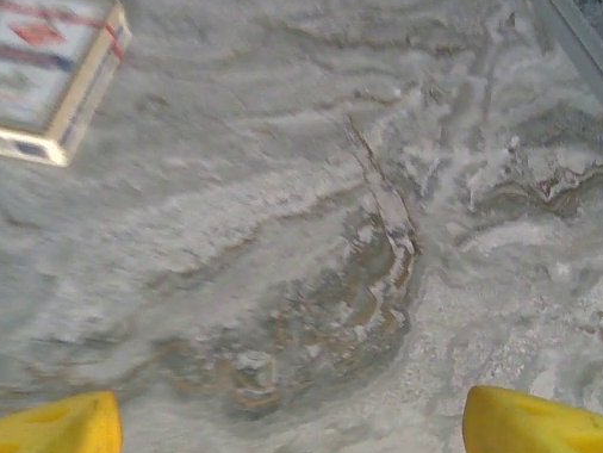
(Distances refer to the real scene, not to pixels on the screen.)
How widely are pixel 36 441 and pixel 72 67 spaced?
0.611ft

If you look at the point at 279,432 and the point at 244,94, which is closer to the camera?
the point at 279,432

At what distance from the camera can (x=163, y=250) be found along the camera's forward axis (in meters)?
0.19

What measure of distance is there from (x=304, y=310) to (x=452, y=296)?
0.06m

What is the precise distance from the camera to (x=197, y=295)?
0.18 meters

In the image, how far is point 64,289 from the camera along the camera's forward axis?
180 mm

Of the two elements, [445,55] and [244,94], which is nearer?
[244,94]

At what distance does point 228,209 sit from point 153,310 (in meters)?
0.05

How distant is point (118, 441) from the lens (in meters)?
0.09

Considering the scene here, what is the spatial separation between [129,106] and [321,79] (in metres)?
0.10

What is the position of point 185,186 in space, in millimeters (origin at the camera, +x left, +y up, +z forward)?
(52, 18, 207)

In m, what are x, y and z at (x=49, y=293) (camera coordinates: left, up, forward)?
(0.099, -0.026, 0.178)

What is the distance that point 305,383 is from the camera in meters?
0.17

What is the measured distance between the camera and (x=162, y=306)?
180 millimetres

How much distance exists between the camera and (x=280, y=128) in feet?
0.75

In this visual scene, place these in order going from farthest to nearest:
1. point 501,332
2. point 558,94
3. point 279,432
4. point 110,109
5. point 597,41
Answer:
point 597,41, point 558,94, point 110,109, point 501,332, point 279,432

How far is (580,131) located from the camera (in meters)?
0.25

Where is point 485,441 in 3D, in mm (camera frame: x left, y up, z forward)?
(-34, -40, 85)

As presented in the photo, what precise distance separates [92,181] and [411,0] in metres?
0.21

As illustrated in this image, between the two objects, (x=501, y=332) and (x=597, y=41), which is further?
(x=597, y=41)

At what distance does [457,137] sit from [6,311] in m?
0.21

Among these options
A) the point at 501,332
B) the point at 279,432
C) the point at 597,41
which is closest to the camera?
the point at 279,432

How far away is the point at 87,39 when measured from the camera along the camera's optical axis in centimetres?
21.7
